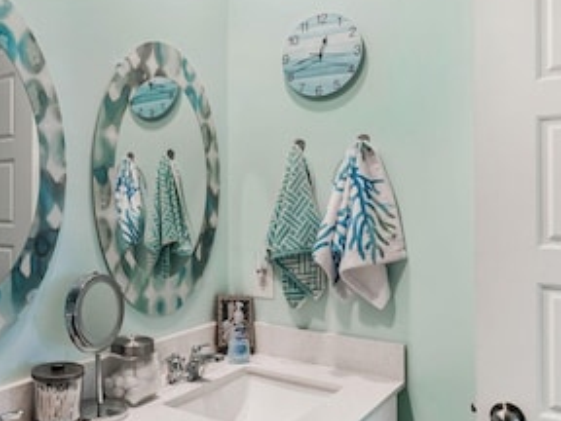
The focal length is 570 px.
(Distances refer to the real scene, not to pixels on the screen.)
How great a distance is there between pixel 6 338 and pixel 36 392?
0.14 m

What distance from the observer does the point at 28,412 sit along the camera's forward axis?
122 cm

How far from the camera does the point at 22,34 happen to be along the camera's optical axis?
47.8 inches

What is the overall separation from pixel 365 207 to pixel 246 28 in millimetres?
785

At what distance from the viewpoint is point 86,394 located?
141 centimetres

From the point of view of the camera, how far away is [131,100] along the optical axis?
1.58 meters

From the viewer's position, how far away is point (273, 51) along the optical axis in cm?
200

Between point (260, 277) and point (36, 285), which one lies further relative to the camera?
point (260, 277)

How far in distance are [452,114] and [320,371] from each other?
863mm

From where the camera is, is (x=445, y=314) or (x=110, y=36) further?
(x=445, y=314)

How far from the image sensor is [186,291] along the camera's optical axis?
182cm

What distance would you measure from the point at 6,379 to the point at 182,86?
3.40 ft

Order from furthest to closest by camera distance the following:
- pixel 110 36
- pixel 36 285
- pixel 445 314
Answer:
1. pixel 445 314
2. pixel 110 36
3. pixel 36 285

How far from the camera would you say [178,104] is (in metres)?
1.79

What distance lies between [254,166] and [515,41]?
2.82ft

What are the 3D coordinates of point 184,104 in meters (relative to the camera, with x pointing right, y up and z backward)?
(-0.32, 0.34, -1.82)

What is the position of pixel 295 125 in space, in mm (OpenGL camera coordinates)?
(35, 285, -1966)

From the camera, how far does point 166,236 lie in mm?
1702

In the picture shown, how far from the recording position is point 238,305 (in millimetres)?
1975

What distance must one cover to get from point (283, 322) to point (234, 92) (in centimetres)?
83

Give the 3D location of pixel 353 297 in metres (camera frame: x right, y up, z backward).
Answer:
(0.21, -0.27, -1.88)

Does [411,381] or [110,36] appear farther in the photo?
[411,381]

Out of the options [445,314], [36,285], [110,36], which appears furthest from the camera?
[445,314]
